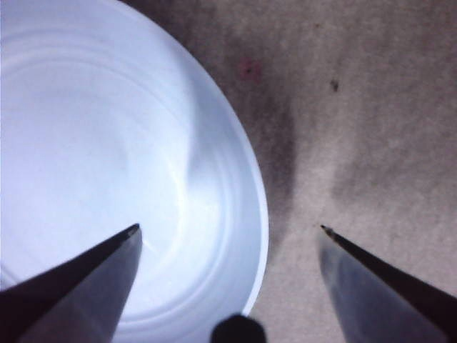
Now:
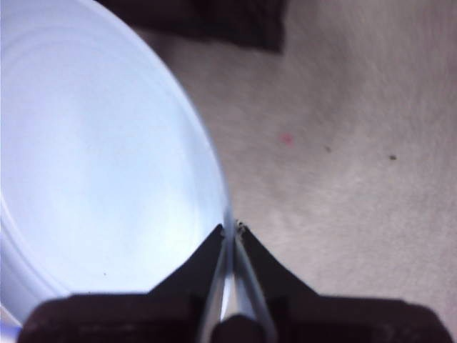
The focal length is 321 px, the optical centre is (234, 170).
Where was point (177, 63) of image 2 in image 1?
out of view
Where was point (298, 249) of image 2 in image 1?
[284, 269]
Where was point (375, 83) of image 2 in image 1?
out of view
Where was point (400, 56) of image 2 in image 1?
out of view
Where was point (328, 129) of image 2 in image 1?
[334, 50]
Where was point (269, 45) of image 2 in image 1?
out of view
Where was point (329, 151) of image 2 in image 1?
[336, 95]
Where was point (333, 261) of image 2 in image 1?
hidden
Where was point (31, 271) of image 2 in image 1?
out of view
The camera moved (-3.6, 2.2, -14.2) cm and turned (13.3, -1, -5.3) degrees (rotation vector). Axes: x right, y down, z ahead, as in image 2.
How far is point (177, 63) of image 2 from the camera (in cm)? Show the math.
Same point in image 1: out of view, so can't triangulate
Depth: about 30.7 cm
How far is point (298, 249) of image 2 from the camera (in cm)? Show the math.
Same point in image 1: (284, 269)
Lens distortion: small
Corrected for the turn = (284, 269) rotated by (-13.3, 1, 5.3) degrees = (281, 364)
Shift in y = 364 - 249 = 115 px
Pixels from centre = 364 - 170 = 194 px
Depth = (focal length * move down - pixels from centre * move ahead) / shift = (321 * 2.2 - 194 * (-14.2)) / 115 = (706.2 - (-2754.8)) / 115 = 3461 / 115 = 30.1 cm
